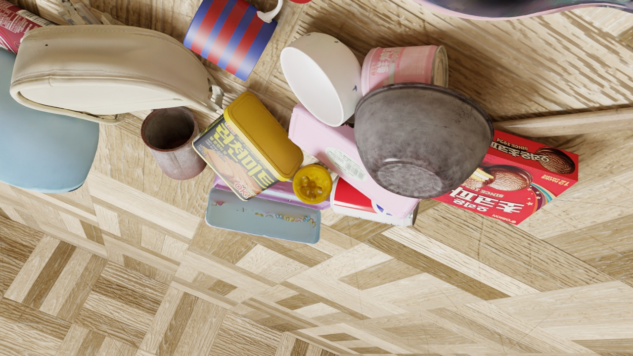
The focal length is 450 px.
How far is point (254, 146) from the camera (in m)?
0.629
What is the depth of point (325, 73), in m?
0.478
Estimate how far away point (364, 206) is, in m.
0.689
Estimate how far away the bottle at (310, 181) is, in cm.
68.1
